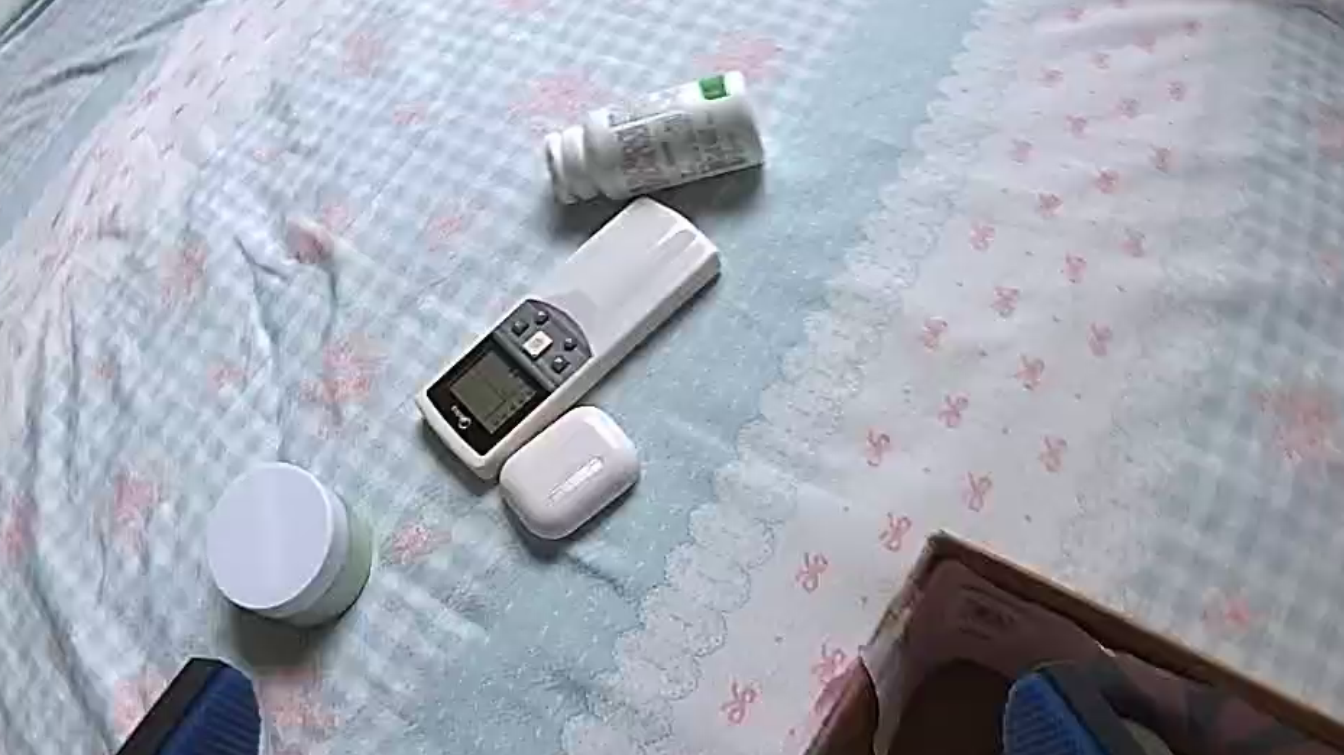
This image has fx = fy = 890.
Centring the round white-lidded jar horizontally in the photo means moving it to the right.
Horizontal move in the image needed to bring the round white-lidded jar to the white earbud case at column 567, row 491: right.
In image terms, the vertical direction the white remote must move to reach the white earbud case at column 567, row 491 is down.
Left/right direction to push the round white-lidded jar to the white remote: right.
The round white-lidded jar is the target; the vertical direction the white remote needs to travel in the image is down.
